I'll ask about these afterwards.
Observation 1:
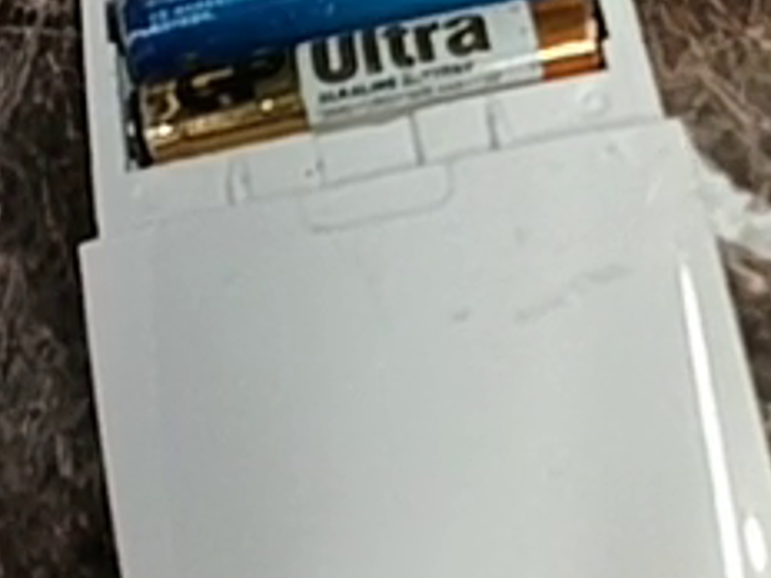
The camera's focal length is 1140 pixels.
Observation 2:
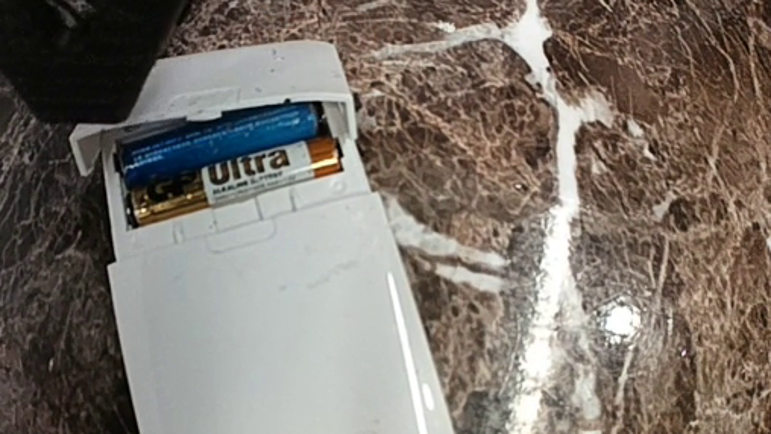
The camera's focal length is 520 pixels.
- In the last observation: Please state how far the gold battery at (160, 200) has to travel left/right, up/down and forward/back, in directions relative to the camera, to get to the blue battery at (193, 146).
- right: 0.6 cm / up: 1.1 cm / forward: 0.1 cm
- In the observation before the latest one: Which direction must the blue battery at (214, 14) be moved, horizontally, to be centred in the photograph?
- right
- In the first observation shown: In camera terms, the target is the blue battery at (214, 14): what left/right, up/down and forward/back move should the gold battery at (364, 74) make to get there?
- left: 1.4 cm / up: 0.6 cm / forward: 0.1 cm
